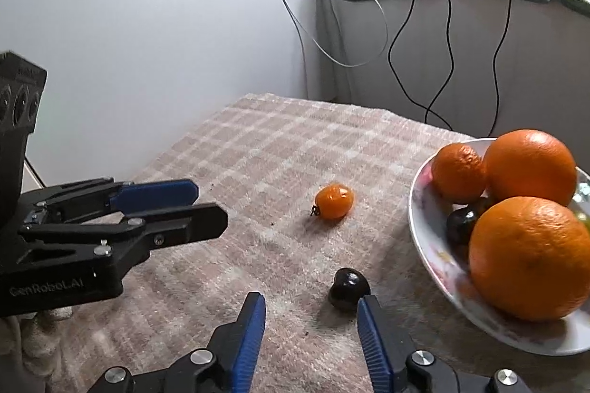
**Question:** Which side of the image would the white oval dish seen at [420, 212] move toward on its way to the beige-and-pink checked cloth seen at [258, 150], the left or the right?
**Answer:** Left

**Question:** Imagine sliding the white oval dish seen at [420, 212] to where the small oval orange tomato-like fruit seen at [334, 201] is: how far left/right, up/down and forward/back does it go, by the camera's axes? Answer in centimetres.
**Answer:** Left: 4.9 cm; up: 1.0 cm; forward: 4.1 cm

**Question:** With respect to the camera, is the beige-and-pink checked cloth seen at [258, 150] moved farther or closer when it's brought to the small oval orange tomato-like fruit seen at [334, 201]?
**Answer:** Closer

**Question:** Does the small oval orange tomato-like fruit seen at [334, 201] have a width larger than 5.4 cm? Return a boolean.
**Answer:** False

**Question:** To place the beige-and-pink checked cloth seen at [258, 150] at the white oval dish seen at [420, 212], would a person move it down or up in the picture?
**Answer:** Down

